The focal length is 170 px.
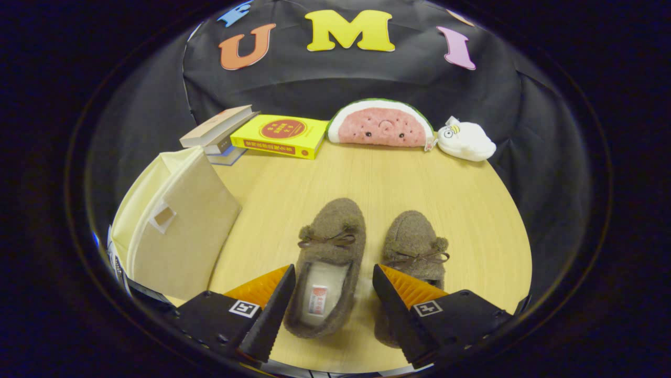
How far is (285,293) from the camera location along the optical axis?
101 millimetres

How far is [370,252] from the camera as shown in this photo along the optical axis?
0.230 metres

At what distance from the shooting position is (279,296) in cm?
8.8

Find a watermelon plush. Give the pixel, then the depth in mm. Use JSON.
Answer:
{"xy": [380, 126], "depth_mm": 403}

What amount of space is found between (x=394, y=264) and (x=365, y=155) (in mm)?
338

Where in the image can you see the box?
(178, 236)

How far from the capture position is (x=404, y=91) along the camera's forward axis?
551 mm

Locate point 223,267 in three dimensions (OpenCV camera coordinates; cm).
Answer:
(-18.8, 13.8, 19.3)

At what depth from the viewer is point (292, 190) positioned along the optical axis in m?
0.328

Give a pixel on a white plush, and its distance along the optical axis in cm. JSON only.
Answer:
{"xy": [466, 140], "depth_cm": 36.5}

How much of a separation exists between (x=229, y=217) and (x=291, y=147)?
238mm

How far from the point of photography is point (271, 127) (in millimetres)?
429

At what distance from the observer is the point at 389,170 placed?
1.275ft

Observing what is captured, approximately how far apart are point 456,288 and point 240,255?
13.50 inches

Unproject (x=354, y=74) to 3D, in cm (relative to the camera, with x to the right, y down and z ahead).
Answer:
(5.8, -55.1, 52.7)

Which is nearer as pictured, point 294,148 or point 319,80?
point 294,148

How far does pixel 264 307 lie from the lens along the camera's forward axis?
0.219 feet

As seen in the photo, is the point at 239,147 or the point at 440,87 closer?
the point at 239,147

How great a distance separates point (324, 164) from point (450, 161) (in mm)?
370

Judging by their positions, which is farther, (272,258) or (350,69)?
(350,69)

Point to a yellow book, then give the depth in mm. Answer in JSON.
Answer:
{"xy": [280, 136], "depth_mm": 402}

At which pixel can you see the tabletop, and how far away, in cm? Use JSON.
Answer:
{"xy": [472, 199], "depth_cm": 31.3}
